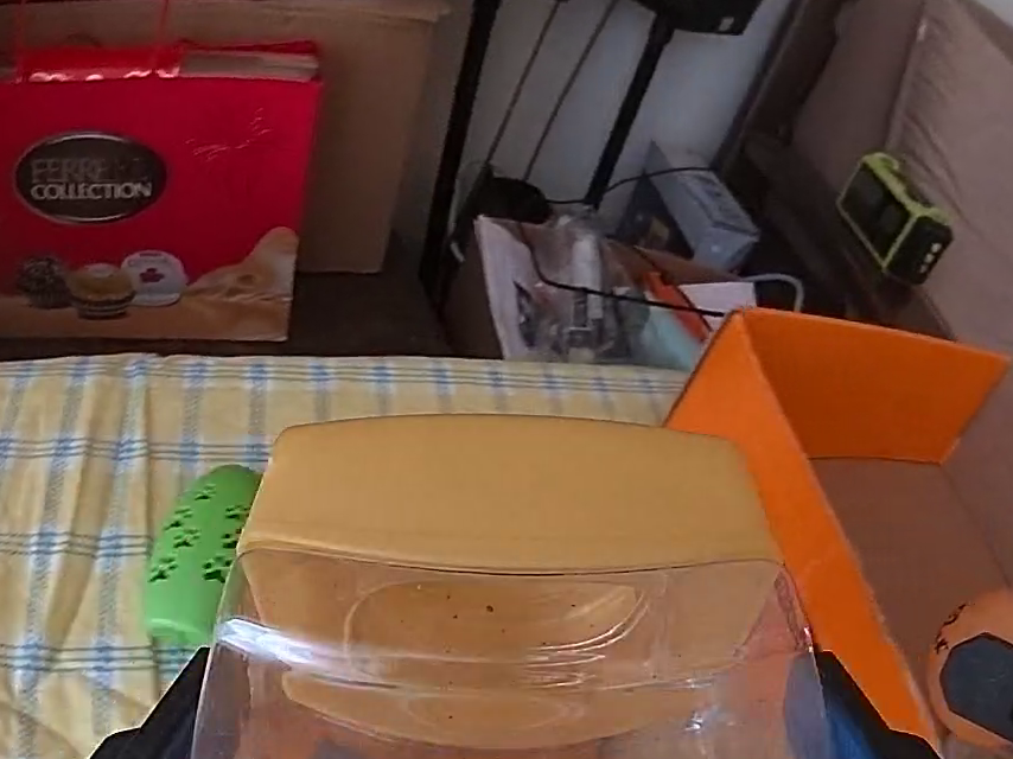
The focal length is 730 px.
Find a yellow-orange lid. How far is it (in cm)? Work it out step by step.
Position in the image: (509, 496)
Edges: (257, 499), (756, 489)
Size in the image = √((756 − 257)² + (499 − 489)²) = 499 px
Real size ≈ 8.1 cm
Distance = focal length × real size ÷ size in the image = 730 × 8.1 ÷ 499 = 11.8 cm
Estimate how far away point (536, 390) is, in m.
0.376
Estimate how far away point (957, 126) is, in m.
0.728
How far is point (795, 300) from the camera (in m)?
0.779
